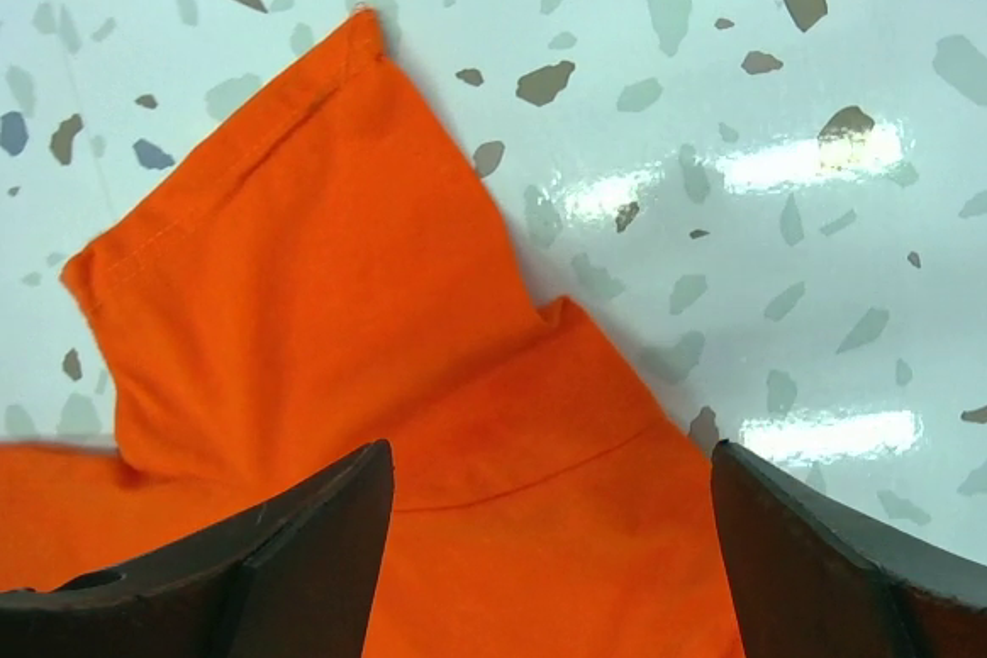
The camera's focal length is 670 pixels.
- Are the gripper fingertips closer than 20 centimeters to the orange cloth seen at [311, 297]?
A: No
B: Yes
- B
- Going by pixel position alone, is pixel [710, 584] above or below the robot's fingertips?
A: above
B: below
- B
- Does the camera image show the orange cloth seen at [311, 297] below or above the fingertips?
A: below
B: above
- B
